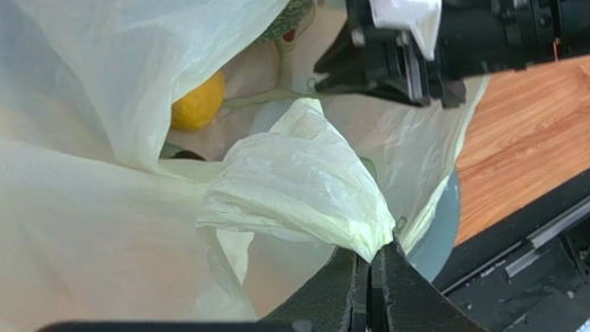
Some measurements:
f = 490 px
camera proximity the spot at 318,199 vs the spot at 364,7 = spot at 318,199
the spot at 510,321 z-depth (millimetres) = 479
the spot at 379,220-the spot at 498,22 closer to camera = spot at 379,220
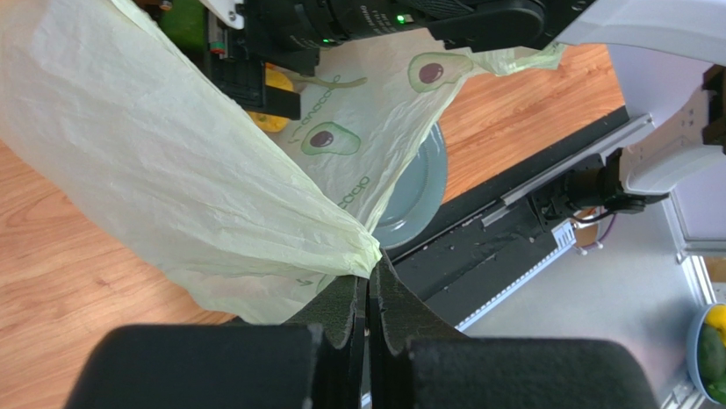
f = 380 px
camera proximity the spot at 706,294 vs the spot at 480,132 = spot at 480,132
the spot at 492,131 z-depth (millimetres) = 567
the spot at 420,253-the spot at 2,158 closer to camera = spot at 2,158
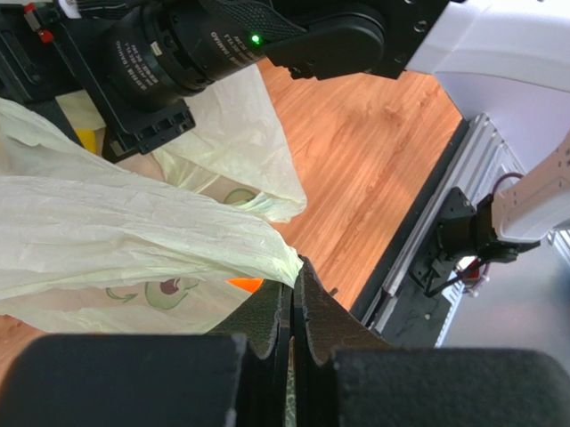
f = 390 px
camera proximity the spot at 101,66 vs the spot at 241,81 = spot at 101,66
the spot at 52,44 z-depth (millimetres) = 229
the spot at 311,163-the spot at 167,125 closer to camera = spot at 167,125
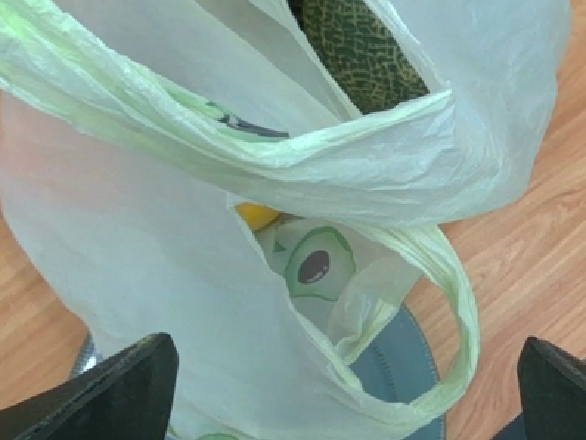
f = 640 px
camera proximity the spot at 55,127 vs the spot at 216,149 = spot at 216,149
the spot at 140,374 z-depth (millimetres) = 128
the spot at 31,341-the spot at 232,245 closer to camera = spot at 232,245
